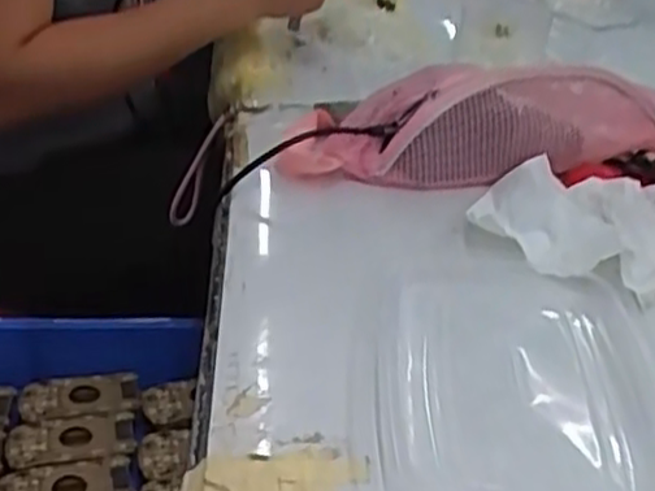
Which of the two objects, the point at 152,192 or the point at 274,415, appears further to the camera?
the point at 152,192

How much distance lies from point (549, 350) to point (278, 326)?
0.152 meters

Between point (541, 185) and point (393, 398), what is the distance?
288 mm

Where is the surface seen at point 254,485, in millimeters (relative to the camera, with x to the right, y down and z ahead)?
(-33, 109, 394)

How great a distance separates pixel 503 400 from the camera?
1.465 feet

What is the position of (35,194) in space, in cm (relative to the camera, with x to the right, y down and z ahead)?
(-28.3, -5.0, 85.0)

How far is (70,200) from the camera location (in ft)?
2.722

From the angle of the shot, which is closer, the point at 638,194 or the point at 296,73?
the point at 638,194

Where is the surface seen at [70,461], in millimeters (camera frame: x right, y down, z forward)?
(-196, 165, 666)

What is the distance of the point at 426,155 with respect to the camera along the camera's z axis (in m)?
0.652

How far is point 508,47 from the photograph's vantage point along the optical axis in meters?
0.874

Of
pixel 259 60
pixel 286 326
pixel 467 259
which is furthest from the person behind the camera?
pixel 259 60

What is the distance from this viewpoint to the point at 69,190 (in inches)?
33.23

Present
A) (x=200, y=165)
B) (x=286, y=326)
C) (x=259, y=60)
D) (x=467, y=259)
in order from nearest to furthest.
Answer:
(x=286, y=326), (x=467, y=259), (x=200, y=165), (x=259, y=60)

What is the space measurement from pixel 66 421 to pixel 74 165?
0.273 metres

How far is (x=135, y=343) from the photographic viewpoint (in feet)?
2.450

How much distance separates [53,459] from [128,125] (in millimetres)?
330

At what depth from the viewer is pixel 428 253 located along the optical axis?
1.869 feet

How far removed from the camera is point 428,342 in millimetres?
484

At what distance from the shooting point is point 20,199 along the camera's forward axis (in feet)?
2.784

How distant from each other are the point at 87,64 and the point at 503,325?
0.468 meters

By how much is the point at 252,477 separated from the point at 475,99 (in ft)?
1.169

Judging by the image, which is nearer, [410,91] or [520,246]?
[520,246]
